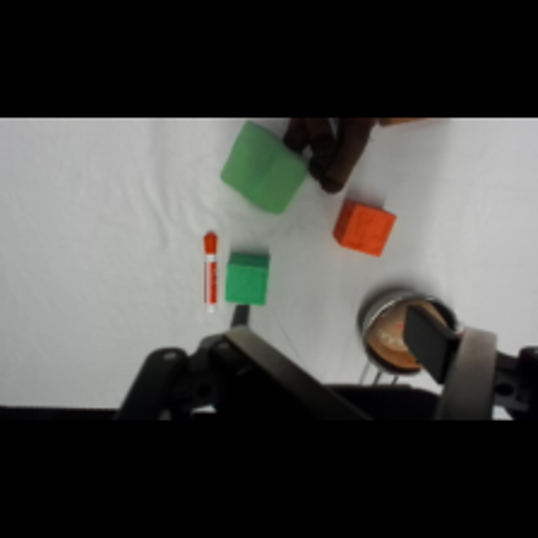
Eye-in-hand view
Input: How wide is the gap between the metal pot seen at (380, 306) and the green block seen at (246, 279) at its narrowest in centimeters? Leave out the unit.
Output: 15
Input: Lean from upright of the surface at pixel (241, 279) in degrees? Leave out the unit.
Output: 86
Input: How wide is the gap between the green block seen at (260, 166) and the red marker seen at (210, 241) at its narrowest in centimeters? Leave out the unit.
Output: 7
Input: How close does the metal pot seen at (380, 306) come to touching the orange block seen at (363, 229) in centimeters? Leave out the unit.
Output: 7
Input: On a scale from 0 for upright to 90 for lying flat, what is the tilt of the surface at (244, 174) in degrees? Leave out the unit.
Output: 50
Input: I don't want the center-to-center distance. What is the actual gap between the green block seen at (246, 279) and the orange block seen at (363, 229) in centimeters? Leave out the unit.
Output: 10
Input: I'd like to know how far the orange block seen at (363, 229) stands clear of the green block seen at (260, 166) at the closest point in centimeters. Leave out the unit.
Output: 6
